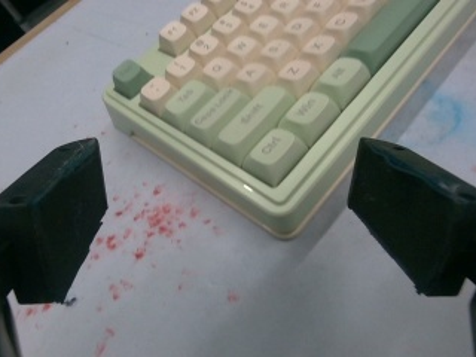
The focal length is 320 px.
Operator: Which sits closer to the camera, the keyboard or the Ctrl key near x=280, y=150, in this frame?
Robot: the Ctrl key
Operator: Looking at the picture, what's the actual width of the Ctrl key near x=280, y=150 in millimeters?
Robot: 22mm
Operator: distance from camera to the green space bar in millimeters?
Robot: 143mm
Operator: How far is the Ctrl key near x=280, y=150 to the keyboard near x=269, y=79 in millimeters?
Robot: 46mm
